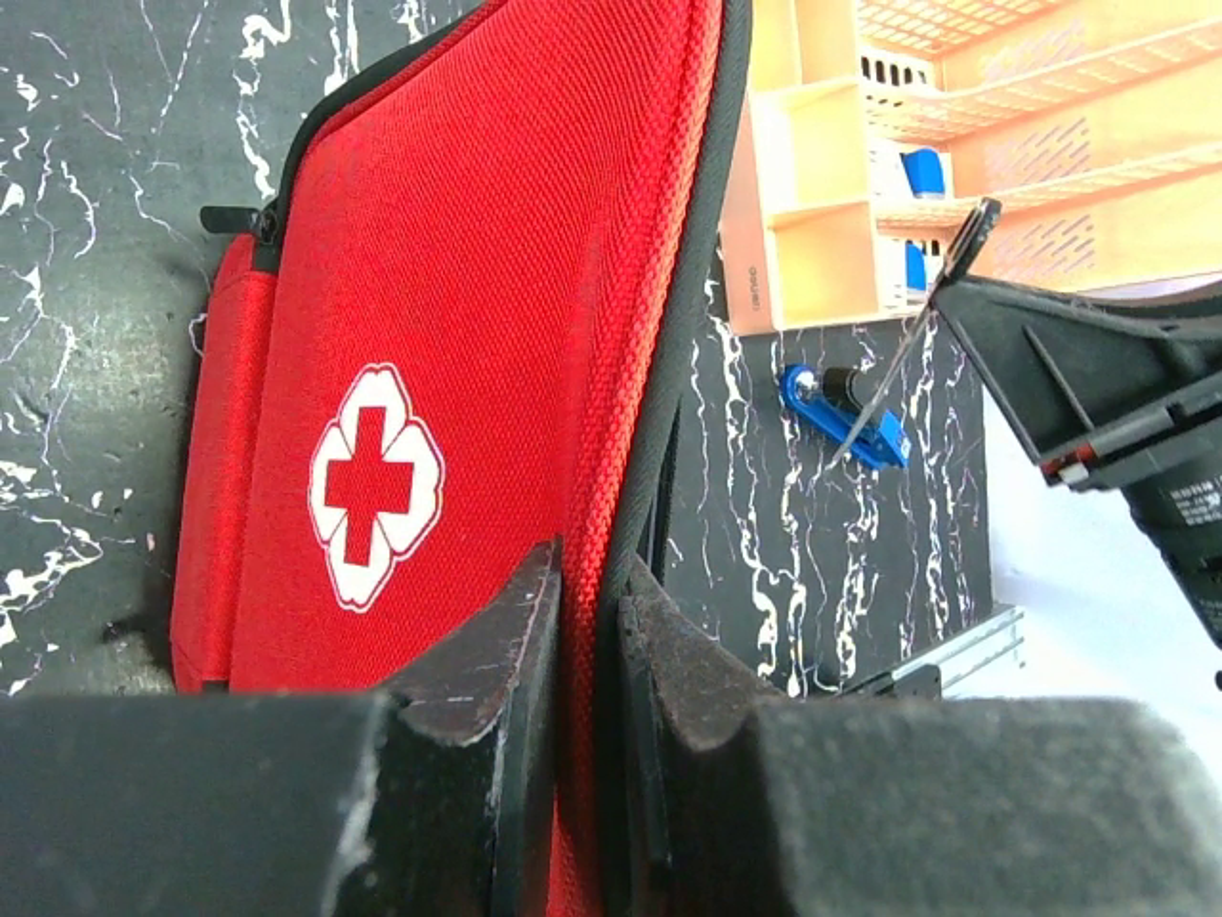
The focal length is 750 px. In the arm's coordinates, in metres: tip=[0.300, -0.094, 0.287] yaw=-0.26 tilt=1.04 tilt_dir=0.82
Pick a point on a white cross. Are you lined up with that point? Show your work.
White cross: pixel (371, 490)
Going straight down, the gripper lands at: (245, 497)
Error right in the image ~ -0.016 m (measured parallel to the ground, though from here the point appears right of the landing spot)
Error up in the image ~ 0.011 m
Image right, in the arm's axes = (cos(yaw), sin(yaw)) = (cos(-0.26), sin(-0.26)) = (0.966, -0.257)
Image up, in the arm's axes = (-sin(yaw), cos(yaw)) = (0.257, 0.966)
Move = error right * image right + error up * image up = -0.016 * (0.966, -0.257) + 0.011 * (0.257, 0.966) = (-0.013, 0.015) m
Goal = tip + move = (0.300, -0.094) + (-0.013, 0.015) = (0.287, -0.079) m
Length of the move = sqrt((-0.013)**2 + 0.015**2) = 0.01985 m
Lined up (within 0.02 m)? 0.01985 < 0.02, so yes
